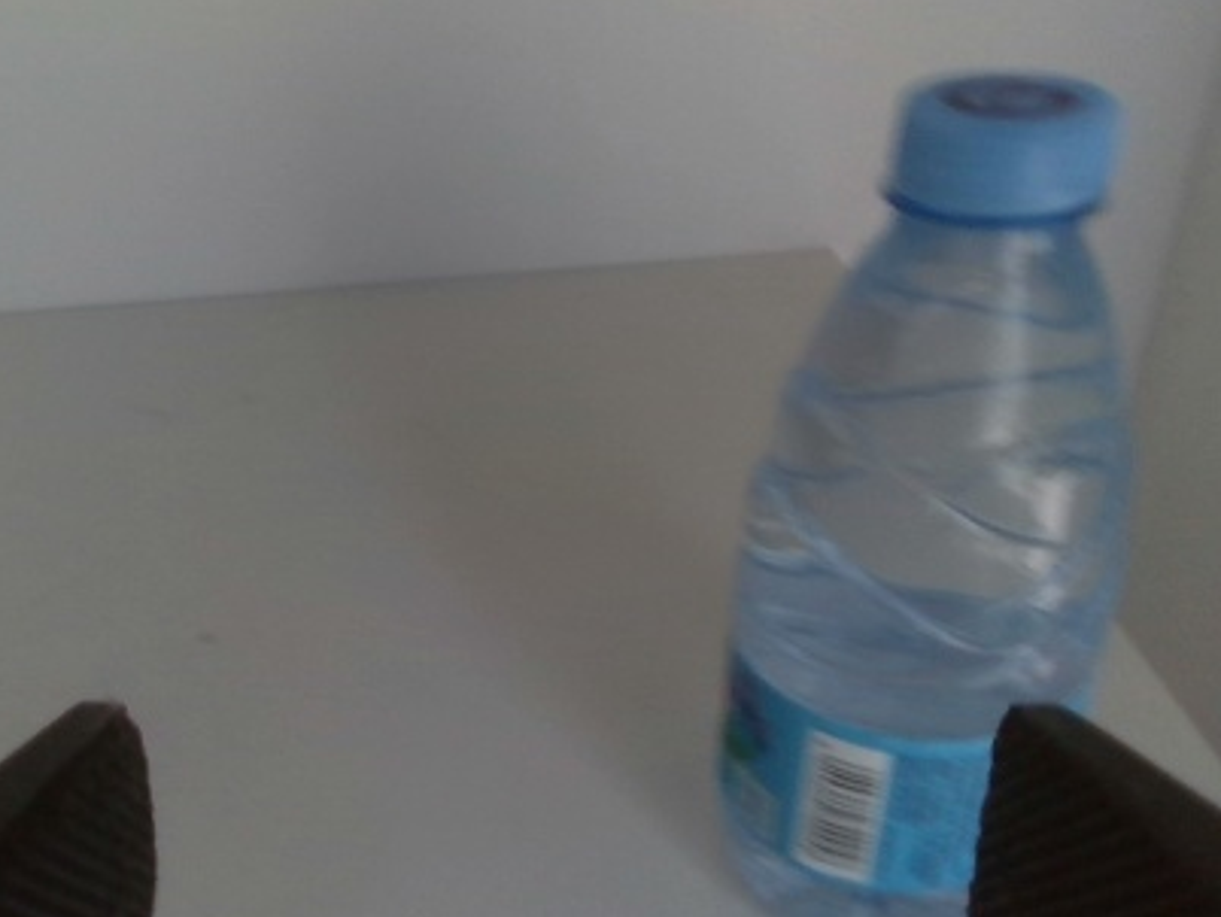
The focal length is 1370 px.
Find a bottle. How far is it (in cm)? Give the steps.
Position in the image: (933, 542)
Edges: (753, 482), (1126, 538)
Apparent span = sqrt((1126 - 753)^2 + (538 - 482)^2) = 377 px
Actual span ≈ 6.4 cm
Distance from the camera = focal length * actual span / apparent span = 1370 * 6.4 / 377 = 23.3 cm
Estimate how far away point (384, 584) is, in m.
0.390
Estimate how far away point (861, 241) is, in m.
0.572
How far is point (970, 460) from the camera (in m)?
0.226
